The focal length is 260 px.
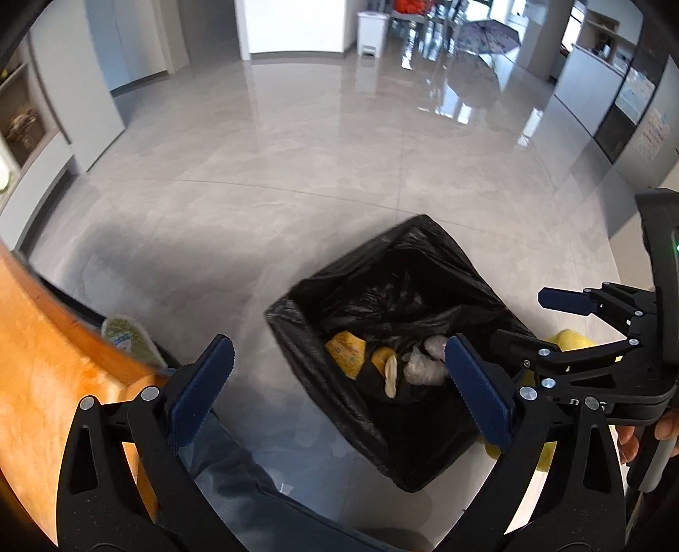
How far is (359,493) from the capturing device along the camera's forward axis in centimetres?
38.2

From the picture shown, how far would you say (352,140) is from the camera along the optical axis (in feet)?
2.834

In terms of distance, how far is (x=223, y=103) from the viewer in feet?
3.469

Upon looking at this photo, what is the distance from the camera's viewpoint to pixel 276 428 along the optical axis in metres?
0.447

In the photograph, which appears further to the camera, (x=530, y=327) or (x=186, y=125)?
(x=186, y=125)

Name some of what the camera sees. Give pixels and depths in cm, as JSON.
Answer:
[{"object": "black trash bag", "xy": [425, 263], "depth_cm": 43.2}, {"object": "banana peel", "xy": [388, 370], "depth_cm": 46.5}, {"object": "yellow wrapper", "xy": [346, 353], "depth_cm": 47.1}]

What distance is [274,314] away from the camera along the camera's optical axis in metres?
0.337

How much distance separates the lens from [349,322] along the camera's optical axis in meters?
0.509

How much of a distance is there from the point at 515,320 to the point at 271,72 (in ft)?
5.769

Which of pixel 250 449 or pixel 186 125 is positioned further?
pixel 186 125

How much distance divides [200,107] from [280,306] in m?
1.369

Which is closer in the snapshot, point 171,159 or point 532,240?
point 532,240

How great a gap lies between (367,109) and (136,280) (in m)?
1.111

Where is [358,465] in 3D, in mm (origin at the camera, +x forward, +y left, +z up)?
(412, -39, -370)

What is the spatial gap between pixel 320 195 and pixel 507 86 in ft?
7.442

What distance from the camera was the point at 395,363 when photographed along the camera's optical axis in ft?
1.548

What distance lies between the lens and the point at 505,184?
0.793 meters

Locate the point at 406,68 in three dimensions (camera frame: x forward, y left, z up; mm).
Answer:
(1328, -463, 1413)
